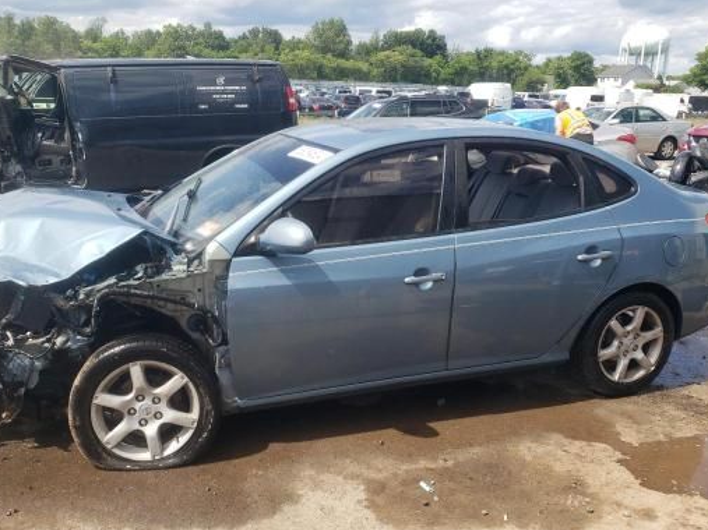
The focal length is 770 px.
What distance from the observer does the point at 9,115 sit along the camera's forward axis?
9164mm

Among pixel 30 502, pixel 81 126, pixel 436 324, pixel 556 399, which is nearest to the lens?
pixel 30 502

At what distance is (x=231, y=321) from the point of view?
371cm

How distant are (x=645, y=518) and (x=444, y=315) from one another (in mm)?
1374

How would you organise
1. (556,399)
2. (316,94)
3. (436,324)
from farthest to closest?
(316,94) > (556,399) > (436,324)

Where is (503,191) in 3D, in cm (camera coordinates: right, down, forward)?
(89, -43, 457)

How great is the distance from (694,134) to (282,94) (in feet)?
34.2

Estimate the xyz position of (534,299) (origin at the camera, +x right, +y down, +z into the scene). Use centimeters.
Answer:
(102, 19, 434)

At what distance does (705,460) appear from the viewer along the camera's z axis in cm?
413

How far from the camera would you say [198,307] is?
3.68m

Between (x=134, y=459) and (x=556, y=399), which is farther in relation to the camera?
(x=556, y=399)

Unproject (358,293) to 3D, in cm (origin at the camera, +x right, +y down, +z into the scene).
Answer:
(2, 15, 388)

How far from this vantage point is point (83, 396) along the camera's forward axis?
3.58m

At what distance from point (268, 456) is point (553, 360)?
70.8 inches

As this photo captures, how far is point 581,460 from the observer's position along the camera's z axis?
406 centimetres

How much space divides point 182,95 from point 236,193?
17.1 ft

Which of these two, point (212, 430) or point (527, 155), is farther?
point (527, 155)

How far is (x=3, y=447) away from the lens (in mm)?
3947

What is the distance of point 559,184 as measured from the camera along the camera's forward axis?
4.63 meters

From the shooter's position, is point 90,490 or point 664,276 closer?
point 90,490

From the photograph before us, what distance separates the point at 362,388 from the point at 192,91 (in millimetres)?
5959

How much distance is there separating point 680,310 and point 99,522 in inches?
142

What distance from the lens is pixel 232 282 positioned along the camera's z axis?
12.1 feet
